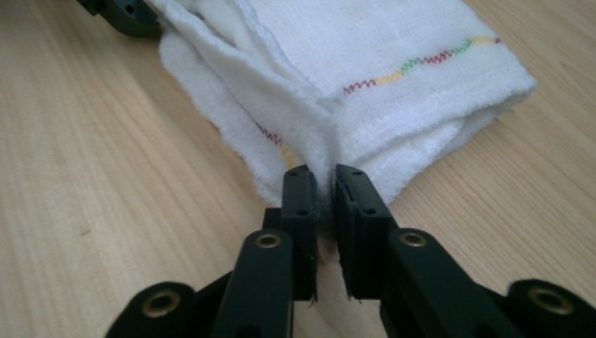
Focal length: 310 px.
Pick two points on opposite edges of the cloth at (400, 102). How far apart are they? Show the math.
True size: about 13.7 cm
Opposite edges: (194, 102), (517, 102)
Size in the image = 517 - 194 = 323 px
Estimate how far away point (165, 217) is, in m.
0.11
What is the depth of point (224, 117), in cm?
11.5
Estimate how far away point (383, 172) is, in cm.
10.2
